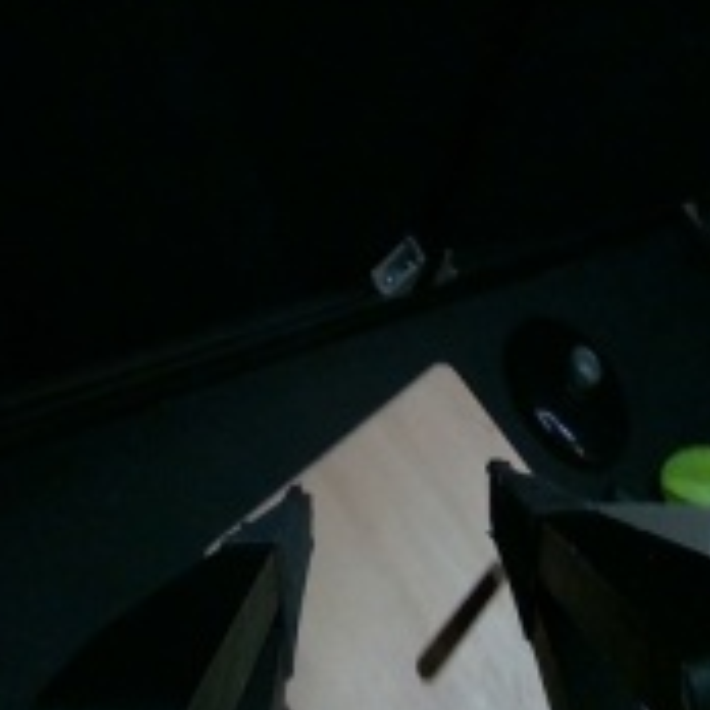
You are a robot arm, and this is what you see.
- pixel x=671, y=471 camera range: 18.6 inches
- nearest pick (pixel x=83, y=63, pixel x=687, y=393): Pixel x=83, y=63
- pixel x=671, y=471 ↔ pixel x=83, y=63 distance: 17.2 inches
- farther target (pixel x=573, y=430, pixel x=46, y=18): Pixel x=573, y=430
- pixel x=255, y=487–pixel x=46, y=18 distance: 8.0 inches
